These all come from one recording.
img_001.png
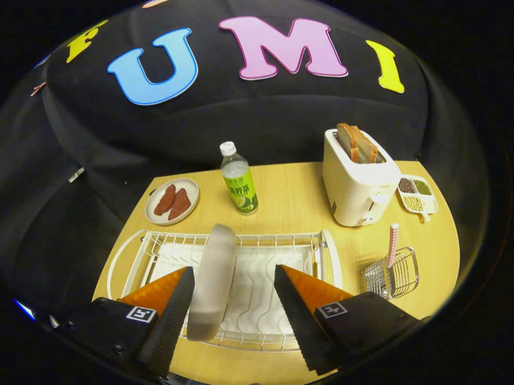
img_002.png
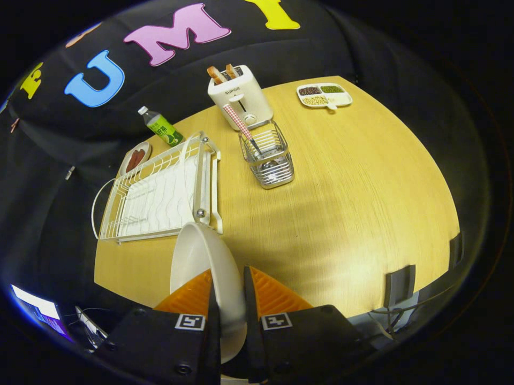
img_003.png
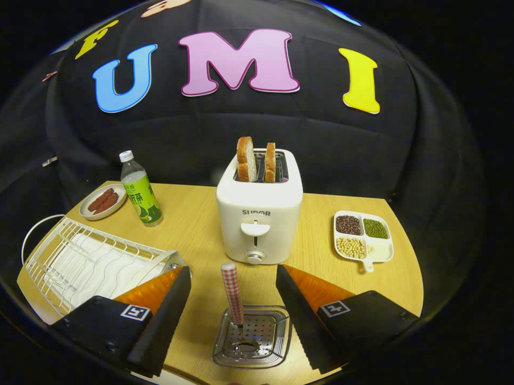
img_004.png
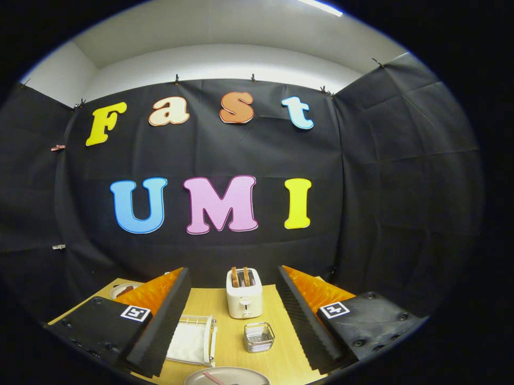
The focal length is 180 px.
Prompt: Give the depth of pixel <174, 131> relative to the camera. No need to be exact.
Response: 0.79m

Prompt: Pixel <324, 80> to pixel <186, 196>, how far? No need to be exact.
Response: 1.49m

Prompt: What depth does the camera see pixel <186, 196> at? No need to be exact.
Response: 0.78m

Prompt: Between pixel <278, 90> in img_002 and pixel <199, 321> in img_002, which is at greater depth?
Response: Pixel <278, 90> in img_002

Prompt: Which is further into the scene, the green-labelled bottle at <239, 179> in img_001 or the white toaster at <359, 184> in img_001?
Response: The green-labelled bottle

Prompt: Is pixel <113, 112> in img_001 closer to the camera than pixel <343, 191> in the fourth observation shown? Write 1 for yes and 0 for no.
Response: 1

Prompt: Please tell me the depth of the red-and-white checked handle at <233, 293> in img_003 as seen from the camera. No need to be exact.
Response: 0.13m

